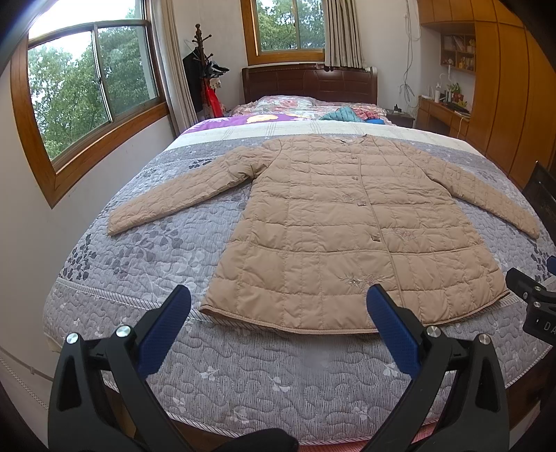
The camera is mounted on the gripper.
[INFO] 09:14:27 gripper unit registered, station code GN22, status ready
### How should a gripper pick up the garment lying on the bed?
Pinch the fabric gently and lift slowly.

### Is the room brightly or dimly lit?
Brightly lit, with daylight from the windows.

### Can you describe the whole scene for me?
This is a bedroom with a large bed, and a long-sleeved garment is spread out flat on top of the bedding. There are windows with trees outside, wooden cabinets on the right and a stand with things hung on it in the far corner. Black gripper parts show along the bottom and right edges.

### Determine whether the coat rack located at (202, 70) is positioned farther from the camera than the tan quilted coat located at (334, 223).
Yes.

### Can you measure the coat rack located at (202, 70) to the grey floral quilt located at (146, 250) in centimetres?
The coat rack located at (202, 70) and the grey floral quilt located at (146, 250) sit about 230.7 centimeters from each other.

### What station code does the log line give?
The station code in the log line is GN22.

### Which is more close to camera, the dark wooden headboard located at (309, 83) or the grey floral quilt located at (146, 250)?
In the depth comparison of the dark wooden headboard located at (309, 83) and the grey floral quilt located at (146, 250), the closer one is the grey floral quilt.

